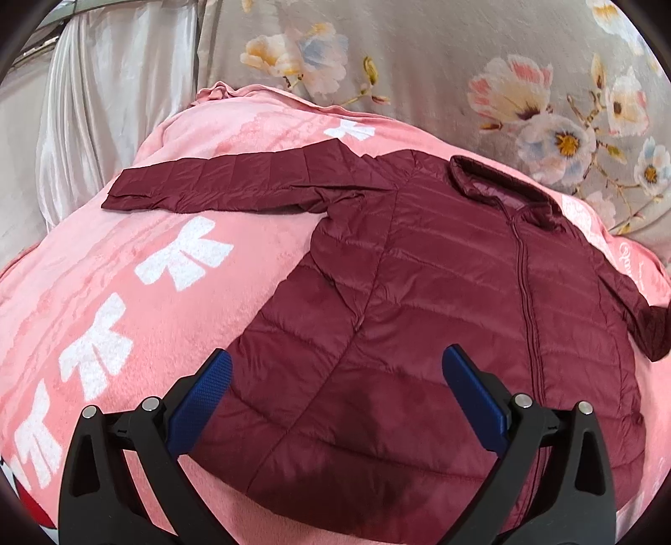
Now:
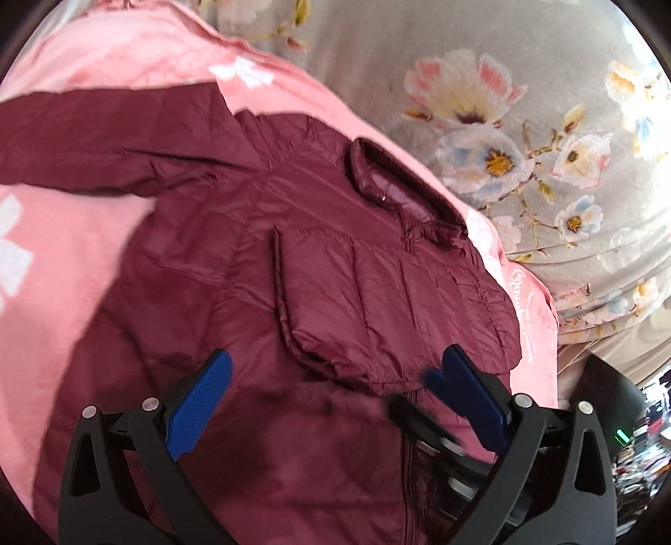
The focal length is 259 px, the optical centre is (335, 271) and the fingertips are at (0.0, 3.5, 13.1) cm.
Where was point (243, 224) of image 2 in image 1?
[389, 220]
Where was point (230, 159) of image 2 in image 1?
[368, 185]
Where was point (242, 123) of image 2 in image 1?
[368, 162]
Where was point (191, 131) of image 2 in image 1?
[335, 171]
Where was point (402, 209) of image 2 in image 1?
[503, 204]
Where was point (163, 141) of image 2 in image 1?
[318, 178]
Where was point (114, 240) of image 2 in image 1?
[301, 234]
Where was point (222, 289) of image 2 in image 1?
[384, 253]
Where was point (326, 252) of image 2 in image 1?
[449, 234]
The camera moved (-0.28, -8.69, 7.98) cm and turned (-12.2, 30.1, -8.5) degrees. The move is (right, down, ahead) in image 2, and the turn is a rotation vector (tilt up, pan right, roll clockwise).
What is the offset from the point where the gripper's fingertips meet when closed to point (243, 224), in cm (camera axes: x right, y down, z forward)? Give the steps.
In image 1: (389, 220)
Lens distortion: small
Corrected for the turn = (389, 220) rotated by (12.2, -30.1, 8.5) degrees = (261, 155)
Shift in y = 155 - 224 = -69 px
Pixels from centre = 155 - 271 = -116 px
Depth = (focal length · move down - pixels from centre · move ahead) / shift = (259 · (-8.69) - (-116) · 7.98) / (-69) = (-2250.71 - (-925.68)) / (-69) = -1325.03 / (-69) = 19.2 cm
Right of the camera ≈ -7.2 cm
Down from the camera ≈ -3.7 cm
Offset = (right, down, depth) - fingertips = (-7.2, -3.7, 19.2) - (0.0, 3.5, 13.1) = (-7.2, -7.2, 6.1) cm
Between the fingers? no
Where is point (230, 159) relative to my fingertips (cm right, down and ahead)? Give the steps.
In image 1: (368, 185)
Lens distortion: too large to triangulate
Depth ≈ 20.8 cm
Right of the camera ≈ -9.6 cm
Down from the camera ≈ -10.3 cm
Offset = (right, down, depth) - fingertips = (-9.6, -10.3, 20.8) - (0.0, 3.5, 13.1) = (-9.6, -13.8, 7.7) cm
Between the fingers? no
